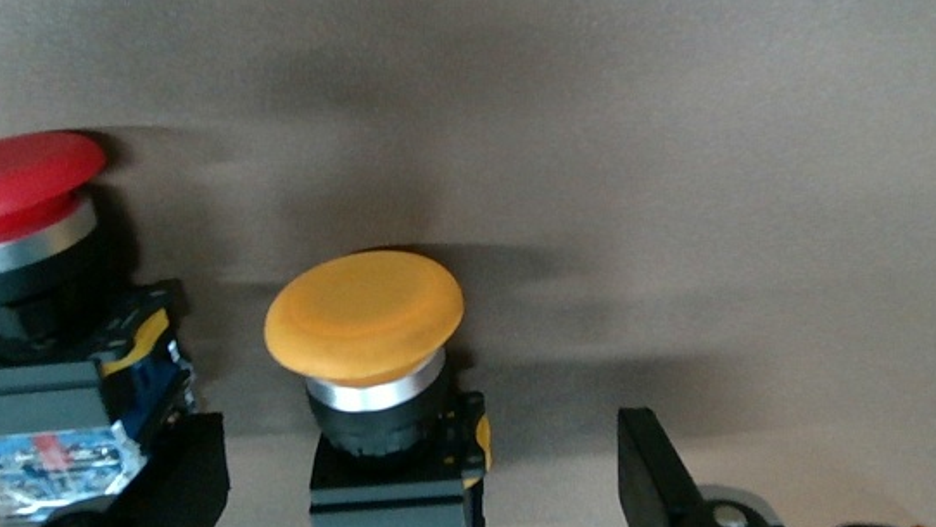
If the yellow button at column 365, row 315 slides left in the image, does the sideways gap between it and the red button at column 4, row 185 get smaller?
yes
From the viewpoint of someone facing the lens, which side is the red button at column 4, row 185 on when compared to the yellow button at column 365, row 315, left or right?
right
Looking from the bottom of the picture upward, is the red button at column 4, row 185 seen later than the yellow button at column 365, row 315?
yes
